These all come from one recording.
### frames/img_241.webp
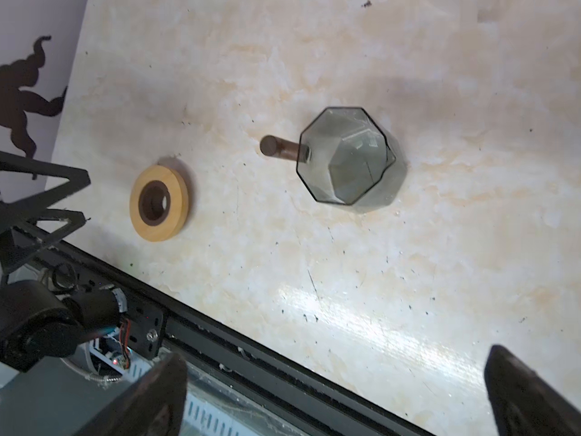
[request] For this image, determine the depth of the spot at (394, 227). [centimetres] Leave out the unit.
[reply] 32.5
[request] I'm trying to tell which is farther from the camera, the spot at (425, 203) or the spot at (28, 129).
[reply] spot at (28, 129)
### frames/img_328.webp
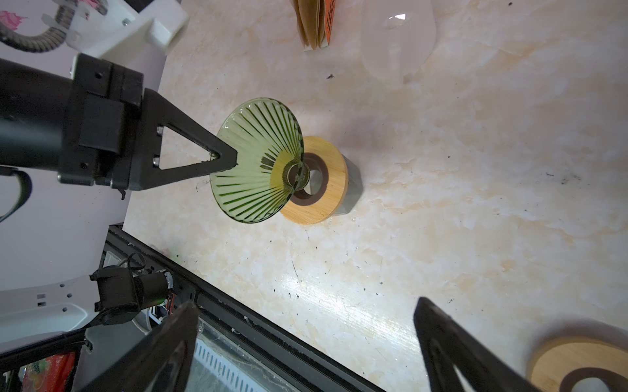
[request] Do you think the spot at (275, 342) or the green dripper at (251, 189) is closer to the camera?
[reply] green dripper at (251, 189)
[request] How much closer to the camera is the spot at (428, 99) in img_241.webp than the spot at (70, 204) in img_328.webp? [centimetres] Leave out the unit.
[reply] 26.7
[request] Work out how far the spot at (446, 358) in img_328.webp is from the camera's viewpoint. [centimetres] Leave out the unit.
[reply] 7.7
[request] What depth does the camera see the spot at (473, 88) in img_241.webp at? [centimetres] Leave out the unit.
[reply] 28.3
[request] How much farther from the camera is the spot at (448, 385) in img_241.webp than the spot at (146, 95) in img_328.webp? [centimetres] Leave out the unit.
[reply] 15.0
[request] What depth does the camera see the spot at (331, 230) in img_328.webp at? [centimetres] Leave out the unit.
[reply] 35.1
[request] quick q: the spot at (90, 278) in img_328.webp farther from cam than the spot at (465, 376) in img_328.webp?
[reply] yes
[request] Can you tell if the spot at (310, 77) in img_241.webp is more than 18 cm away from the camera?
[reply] yes
